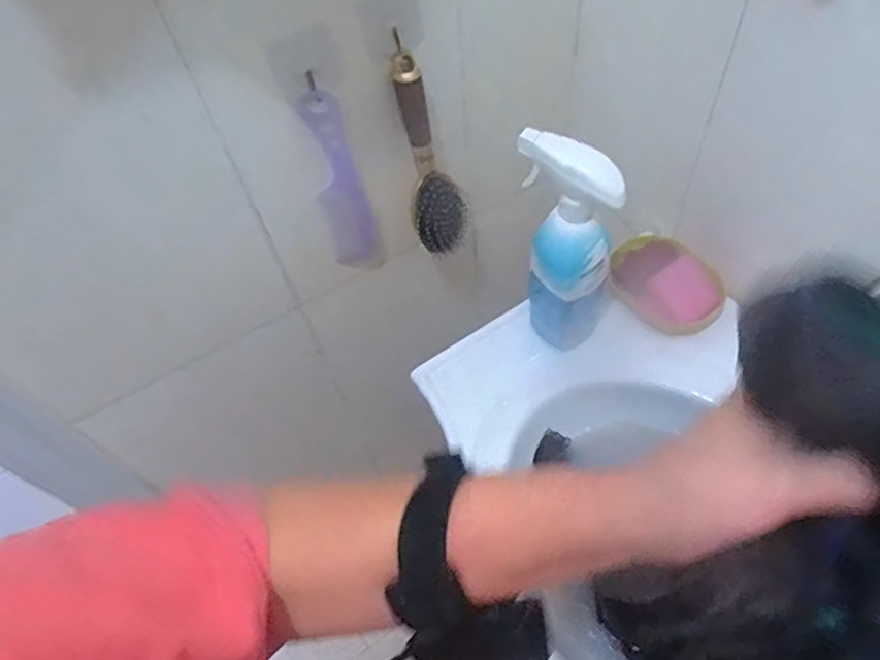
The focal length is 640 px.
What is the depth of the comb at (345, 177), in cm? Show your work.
Opposite edges: (311, 81), (370, 266)
Physical size ≈ 20.1 cm
Size in pixels = √((370 - 311)² + (266 - 81)²) = 194 px
Depth = focal length × physical size / size in pixels = 640 × 20.1 / 194 = 66.3 cm
